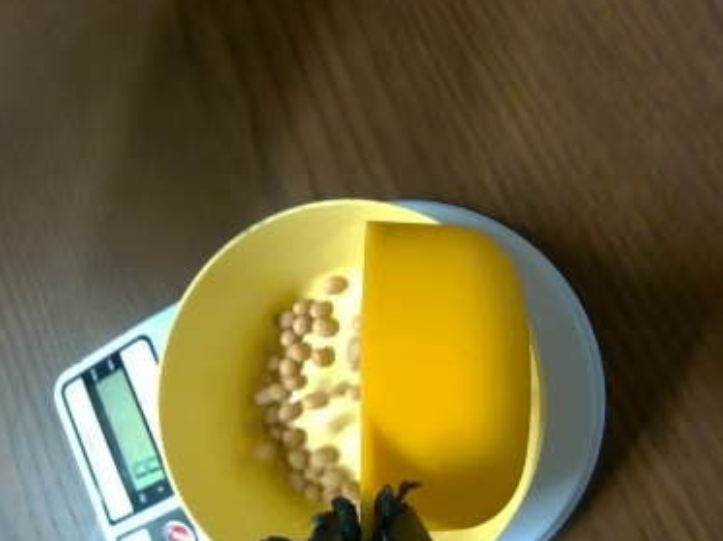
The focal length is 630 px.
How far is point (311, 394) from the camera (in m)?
0.229
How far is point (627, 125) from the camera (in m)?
0.252
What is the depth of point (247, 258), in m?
0.204
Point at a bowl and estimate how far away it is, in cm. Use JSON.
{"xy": [301, 247], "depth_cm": 20.8}
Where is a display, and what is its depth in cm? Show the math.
Position in the image: (136, 450)
Edges: (108, 377), (150, 484)
Span in the image = sqrt((150 - 108)^2 + (484 - 377)^2) = 115 px
Physical span: about 5.0 cm
Distance from the camera = focal length * physical span / span in the image = 630 * 5.0 / 115 = 27.4 cm
